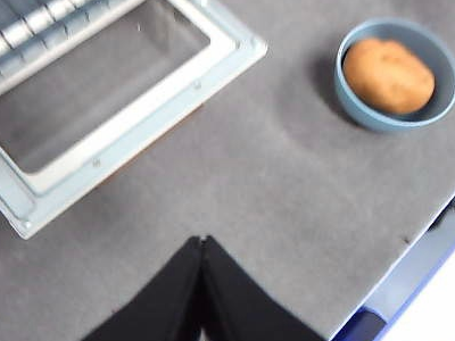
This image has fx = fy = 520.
Projected onto the approach axis, the distance from the fingertips to the bowl at 397,76 comes to 393 millimeters.
The left/right displacement of the bowl at 397,76 relative to the tool tip is 190 millimeters to the right.
